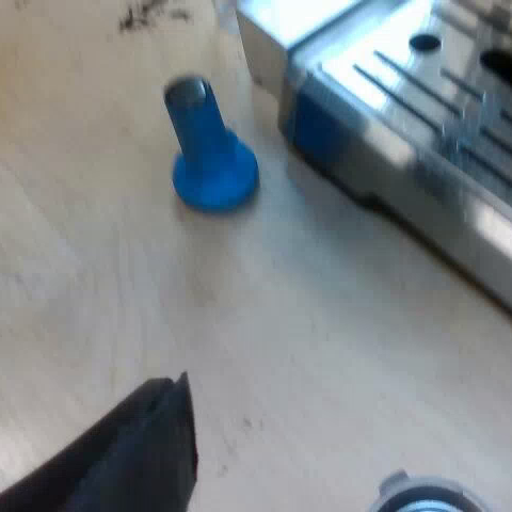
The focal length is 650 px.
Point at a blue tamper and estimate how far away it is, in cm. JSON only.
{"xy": [217, 168], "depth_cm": 36.4}
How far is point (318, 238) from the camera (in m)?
0.37
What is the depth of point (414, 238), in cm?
37.1
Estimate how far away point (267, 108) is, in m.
0.43
